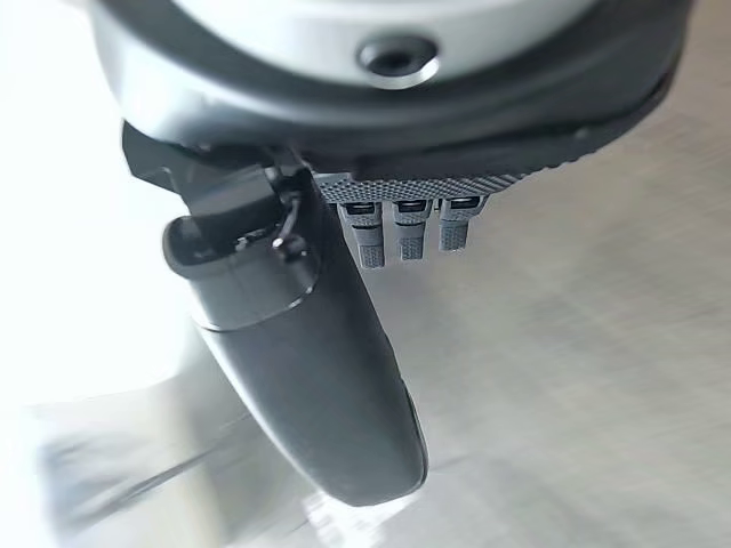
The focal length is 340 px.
lens-to-surface at 252,126 distance: 5 cm
farther from viewpoint the surface at 438,492 vs the surface at 660,518: the surface at 438,492
farther item, the surface at 467,174 vs the surface at 428,314: the surface at 428,314
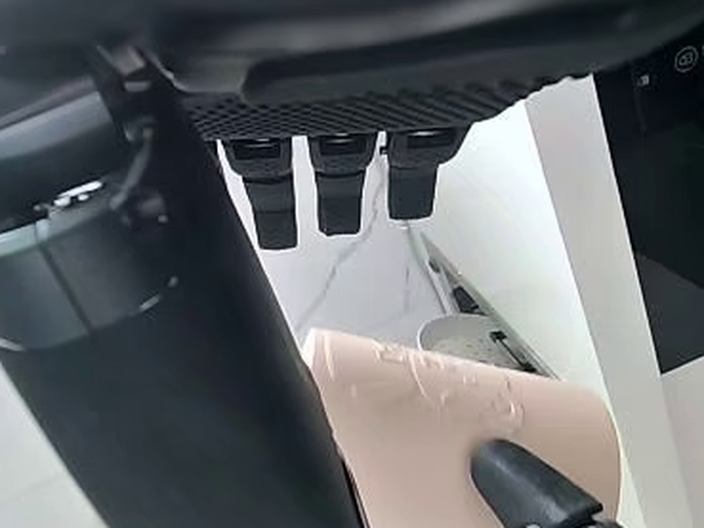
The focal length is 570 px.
lens-to-surface at 401,517 distance: 21 cm
farther from viewpoint the surface at 365,464 vs the surface at 205,342: the surface at 365,464
farther item, the surface at 6,305 vs the surface at 699,29: the surface at 699,29
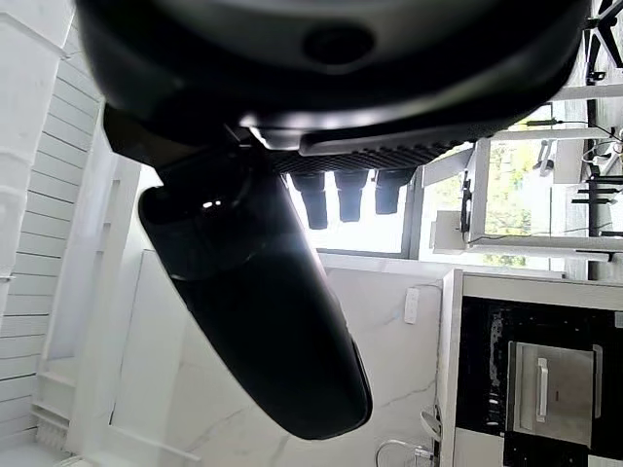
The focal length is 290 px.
lens-to-surface at 297,418 distance: 8 cm
farther from viewpoint the surface at 297,130 vs the surface at 595,379: the surface at 595,379
farther item, the surface at 523,379 vs the surface at 168,242: the surface at 523,379
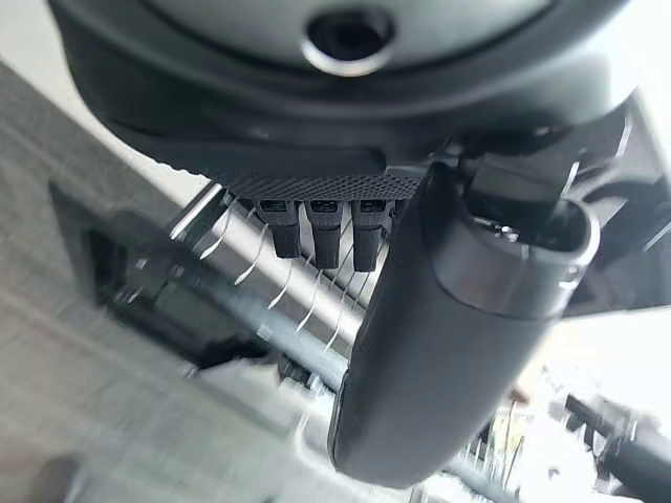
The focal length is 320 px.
lens-to-surface at 401,21 distance: 4 cm
farther from viewpoint the surface at 380,68 vs the surface at 24,100: the surface at 24,100
farther item, the surface at 48,154 vs the surface at 458,425: the surface at 48,154
